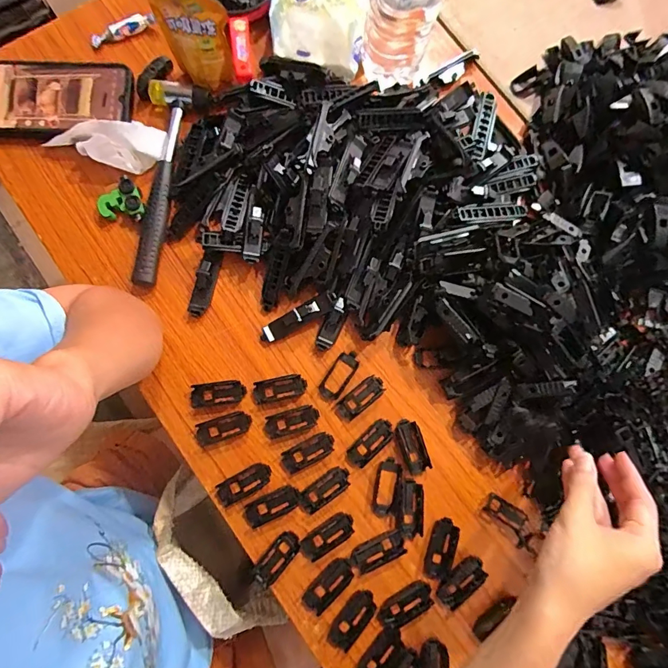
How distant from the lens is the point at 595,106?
432 millimetres

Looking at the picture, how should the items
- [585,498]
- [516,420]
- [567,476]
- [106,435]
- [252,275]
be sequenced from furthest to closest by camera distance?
[106,435] → [252,275] → [516,420] → [567,476] → [585,498]

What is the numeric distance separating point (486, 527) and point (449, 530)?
3.7 cm

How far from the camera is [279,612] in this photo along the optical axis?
0.451 metres

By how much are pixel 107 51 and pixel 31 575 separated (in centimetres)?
51.0

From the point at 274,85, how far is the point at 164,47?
0.148 meters

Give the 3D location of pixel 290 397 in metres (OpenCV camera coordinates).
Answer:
(-0.042, 0.062, 0.398)

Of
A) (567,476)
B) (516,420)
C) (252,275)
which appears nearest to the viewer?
(567,476)

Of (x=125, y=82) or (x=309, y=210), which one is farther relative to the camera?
(x=125, y=82)

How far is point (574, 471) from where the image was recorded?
32.6 centimetres

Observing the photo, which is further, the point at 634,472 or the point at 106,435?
the point at 106,435

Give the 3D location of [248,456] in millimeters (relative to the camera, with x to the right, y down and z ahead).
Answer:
(-81, 116, 388)

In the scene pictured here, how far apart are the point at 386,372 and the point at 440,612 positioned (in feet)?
0.730

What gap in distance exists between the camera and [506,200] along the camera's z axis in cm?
42.6

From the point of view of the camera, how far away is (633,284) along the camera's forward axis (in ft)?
1.382

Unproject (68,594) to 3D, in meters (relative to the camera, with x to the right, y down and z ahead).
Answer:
(-0.171, 0.167, 0.265)

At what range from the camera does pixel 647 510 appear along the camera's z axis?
29.4 centimetres

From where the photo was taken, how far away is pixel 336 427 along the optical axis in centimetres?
39.6

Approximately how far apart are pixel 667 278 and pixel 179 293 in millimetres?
494

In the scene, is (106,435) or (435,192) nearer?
(435,192)

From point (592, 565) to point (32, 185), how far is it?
59.4 centimetres

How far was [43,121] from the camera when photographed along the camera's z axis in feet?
1.387

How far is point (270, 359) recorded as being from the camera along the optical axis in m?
0.407
